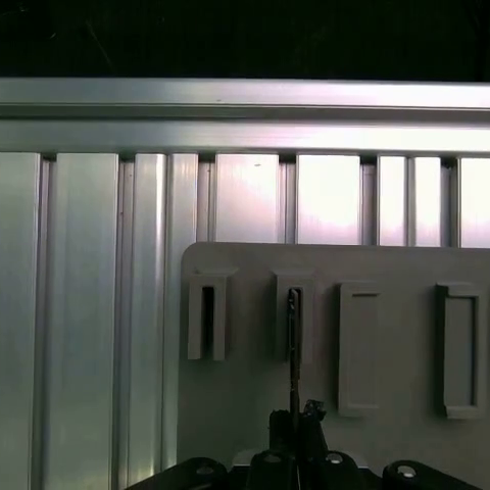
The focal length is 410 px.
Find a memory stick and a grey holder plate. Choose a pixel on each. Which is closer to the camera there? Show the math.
Memory stick: at (293, 348), depth ≈ 15.8 cm
Grey holder plate: at (243, 409), depth ≈ 18.9 cm
Comparison: 15.8 < 18.9
Closer to the camera: memory stick
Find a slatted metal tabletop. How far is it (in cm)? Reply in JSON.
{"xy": [69, 307], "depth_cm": 19.6}
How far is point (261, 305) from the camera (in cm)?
18.9
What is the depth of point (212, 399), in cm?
18.9
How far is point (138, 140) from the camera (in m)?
0.197
